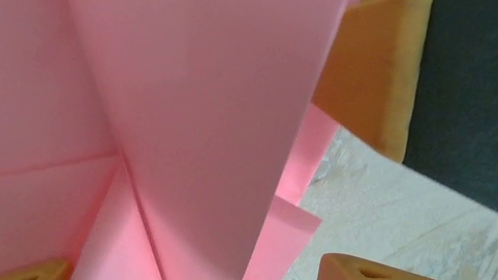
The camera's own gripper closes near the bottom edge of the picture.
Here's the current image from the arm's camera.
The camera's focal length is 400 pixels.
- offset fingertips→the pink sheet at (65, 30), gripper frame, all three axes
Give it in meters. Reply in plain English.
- To get to the pink sheet at (65, 30): 0.028 m left, 0.052 m up and 0.019 m forward.
